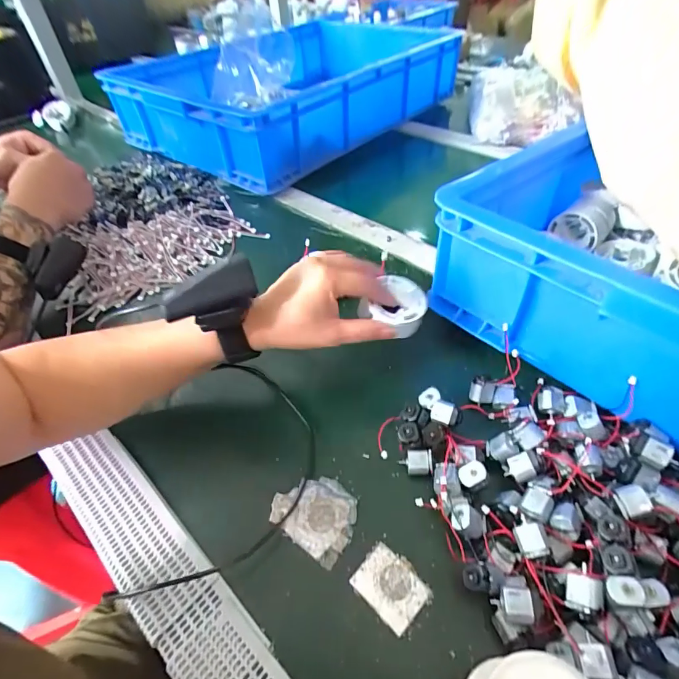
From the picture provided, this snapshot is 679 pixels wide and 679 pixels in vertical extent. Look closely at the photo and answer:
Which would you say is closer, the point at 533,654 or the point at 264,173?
the point at 533,654

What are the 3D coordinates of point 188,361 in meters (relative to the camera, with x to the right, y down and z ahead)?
(-0.120, 0.018, 0.324)

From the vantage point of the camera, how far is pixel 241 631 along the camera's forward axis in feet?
0.906

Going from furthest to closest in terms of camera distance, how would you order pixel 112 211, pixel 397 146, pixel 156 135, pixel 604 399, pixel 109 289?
pixel 397 146
pixel 156 135
pixel 112 211
pixel 109 289
pixel 604 399

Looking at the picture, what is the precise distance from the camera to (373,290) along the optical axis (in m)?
0.334

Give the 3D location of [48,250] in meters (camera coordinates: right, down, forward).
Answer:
(-0.325, -0.100, 0.458)

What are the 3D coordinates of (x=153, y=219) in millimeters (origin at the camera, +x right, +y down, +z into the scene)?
(-267, -172, 585)

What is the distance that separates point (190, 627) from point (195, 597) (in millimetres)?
18

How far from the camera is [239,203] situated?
25.54 inches

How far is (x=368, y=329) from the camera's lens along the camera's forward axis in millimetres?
337

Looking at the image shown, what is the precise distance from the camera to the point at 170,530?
32.1cm

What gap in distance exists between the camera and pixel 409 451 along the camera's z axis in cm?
33.5

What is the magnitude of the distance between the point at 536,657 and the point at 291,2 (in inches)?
82.45

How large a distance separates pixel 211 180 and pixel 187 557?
0.583 metres

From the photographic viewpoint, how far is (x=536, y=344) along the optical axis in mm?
354

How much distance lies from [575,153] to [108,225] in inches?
23.48

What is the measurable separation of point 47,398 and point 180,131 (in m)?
0.533

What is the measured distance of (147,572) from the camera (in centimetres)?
30.1

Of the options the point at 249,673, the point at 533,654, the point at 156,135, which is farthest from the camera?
the point at 156,135

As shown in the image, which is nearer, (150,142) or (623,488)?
(623,488)

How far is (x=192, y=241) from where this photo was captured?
55.8 cm

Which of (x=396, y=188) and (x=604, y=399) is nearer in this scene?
(x=604, y=399)

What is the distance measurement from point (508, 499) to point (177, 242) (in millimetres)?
496
